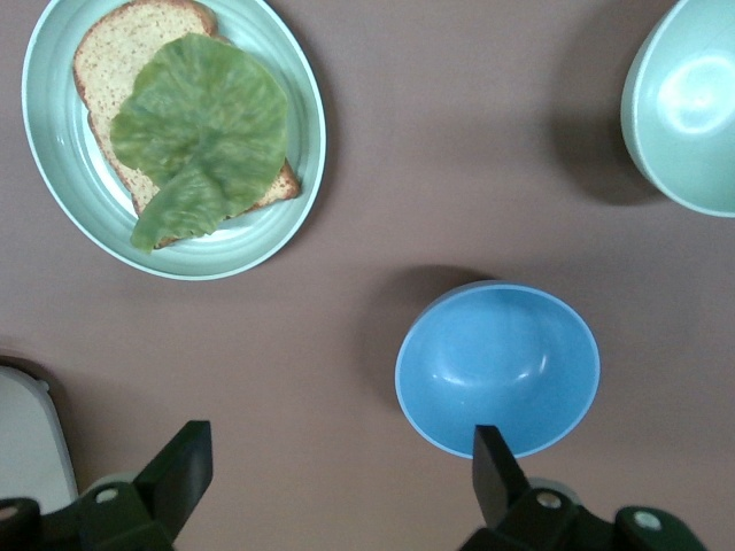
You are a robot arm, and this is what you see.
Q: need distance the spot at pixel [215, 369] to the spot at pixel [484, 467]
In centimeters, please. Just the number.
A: 29.1
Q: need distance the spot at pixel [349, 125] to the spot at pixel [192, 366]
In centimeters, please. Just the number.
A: 23.6
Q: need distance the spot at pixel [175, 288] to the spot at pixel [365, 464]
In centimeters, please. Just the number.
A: 22.3
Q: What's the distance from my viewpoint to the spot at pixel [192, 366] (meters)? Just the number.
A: 0.374
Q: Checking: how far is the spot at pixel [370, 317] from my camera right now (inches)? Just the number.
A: 13.8
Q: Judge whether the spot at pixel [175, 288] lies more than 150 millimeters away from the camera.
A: Yes.
